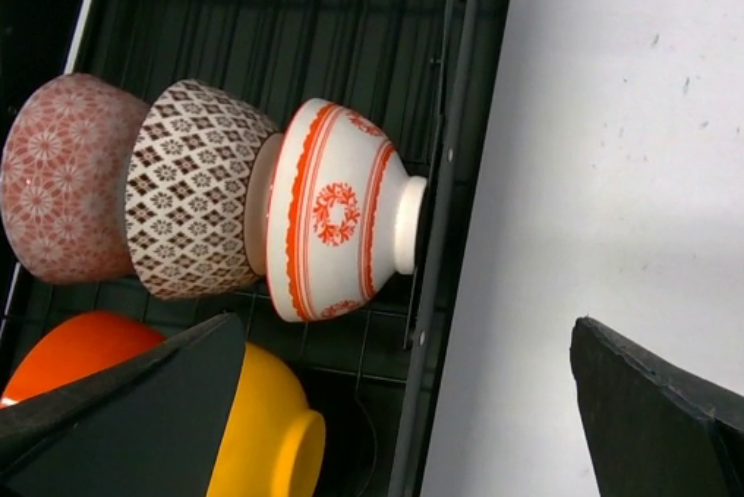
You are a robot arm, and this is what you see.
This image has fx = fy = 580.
the tray seen at (371, 12) camera range (inches): 15
longest side of the red-on-white bowl seen at (344, 200) (inches): 4
the red-on-white bowl seen at (344, 200) width, estimated (inches): 3
